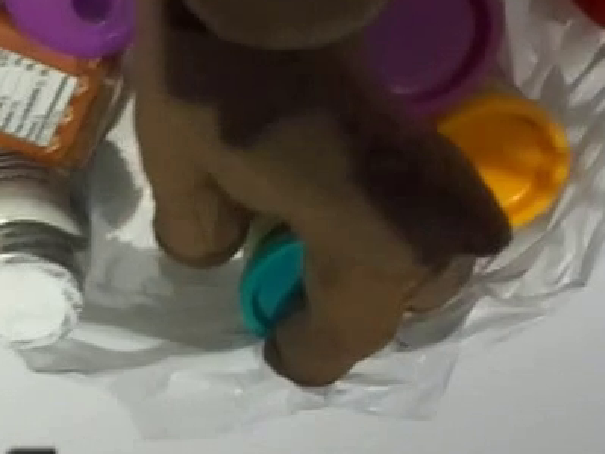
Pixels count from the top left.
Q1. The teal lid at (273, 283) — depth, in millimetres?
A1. About 374 mm from the camera.

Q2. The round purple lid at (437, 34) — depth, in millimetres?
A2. About 340 mm from the camera.

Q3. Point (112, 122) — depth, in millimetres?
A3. About 376 mm from the camera.

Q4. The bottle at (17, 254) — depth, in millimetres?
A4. About 320 mm from the camera.

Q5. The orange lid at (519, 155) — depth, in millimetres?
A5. About 364 mm from the camera.

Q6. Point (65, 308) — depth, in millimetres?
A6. About 333 mm from the camera.

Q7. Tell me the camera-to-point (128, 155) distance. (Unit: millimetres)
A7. The depth is 392 mm.

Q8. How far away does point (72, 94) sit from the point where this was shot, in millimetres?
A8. Estimated at 329 mm.

